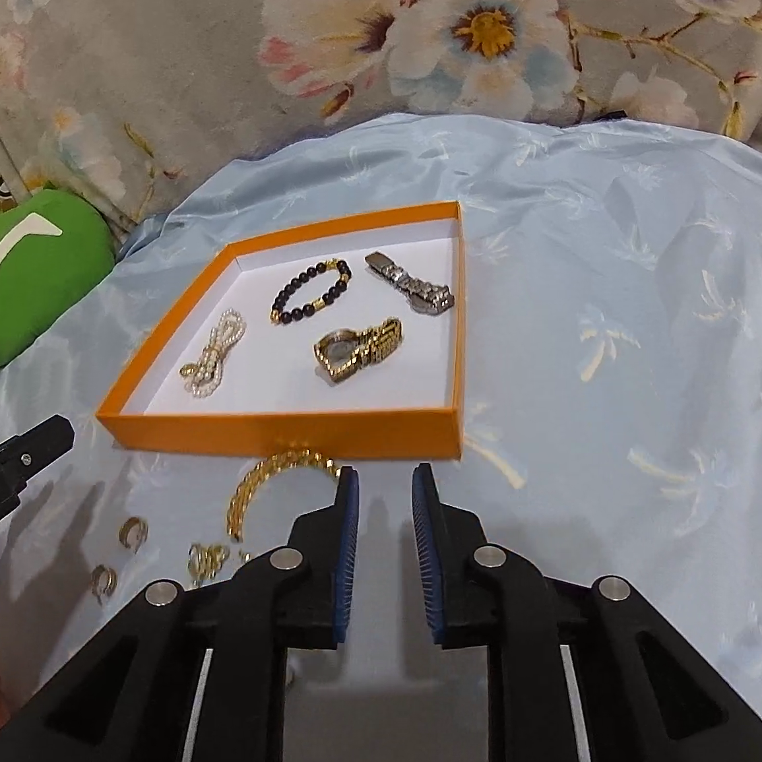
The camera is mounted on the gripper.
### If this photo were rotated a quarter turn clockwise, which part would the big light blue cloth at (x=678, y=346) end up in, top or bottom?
bottom

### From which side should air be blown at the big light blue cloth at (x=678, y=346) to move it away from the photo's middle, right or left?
left

